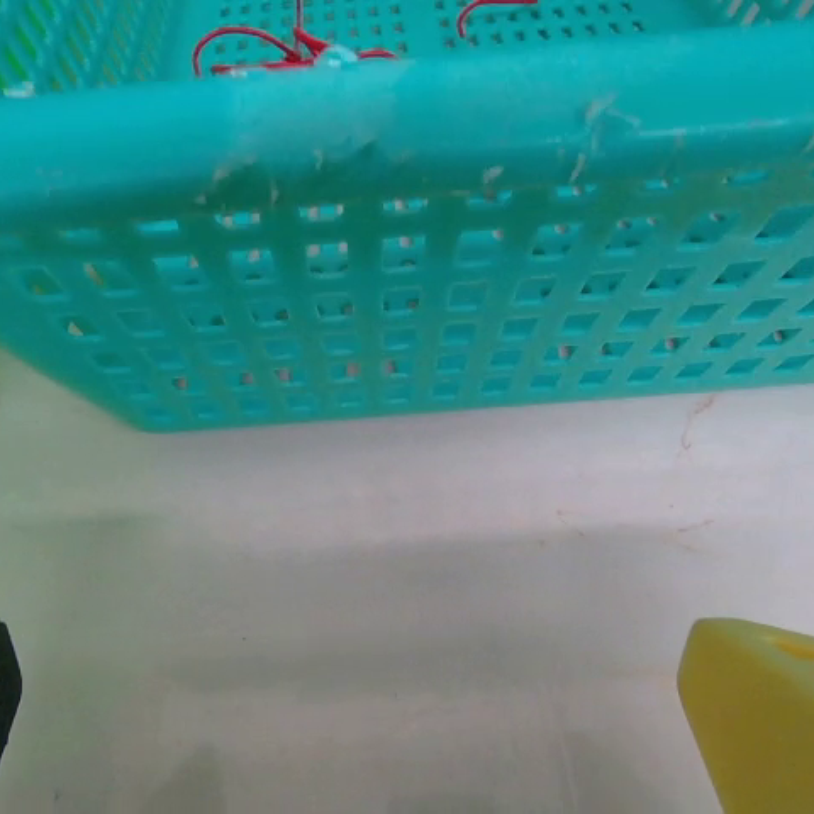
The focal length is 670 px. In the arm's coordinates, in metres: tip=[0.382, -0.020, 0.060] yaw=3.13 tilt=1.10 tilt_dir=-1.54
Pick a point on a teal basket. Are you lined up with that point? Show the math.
Teal basket: at (441, 280)
Going straight down, the gripper lands at: (365, 721)
Error right in the picture ≈ 0.016 m
Error up in the picture ≈ 0.045 m
Picture right, in the arm's axes = (cos(yaw), sin(yaw)) = (cos(3.13), sin(3.13)) = (-1.000, 0.012)
Picture up, in the arm's axes = (-sin(yaw), cos(yaw)) = (-0.012, -1.000)
Move = error right × picture right + error up × picture up = 0.016 × (-1.000, 0.012) + 0.045 × (-0.012, -1.000) = (-0.017, -0.045) m
New position = tip + move = (0.382, -0.020) + (-0.017, -0.045) = (0.365, -0.065) m
Length of the move = √((-0.017)² + (-0.045)²) = 0.048 m
Lined up (within 0.02 m)? 0.048 ≥ 0.02, so no
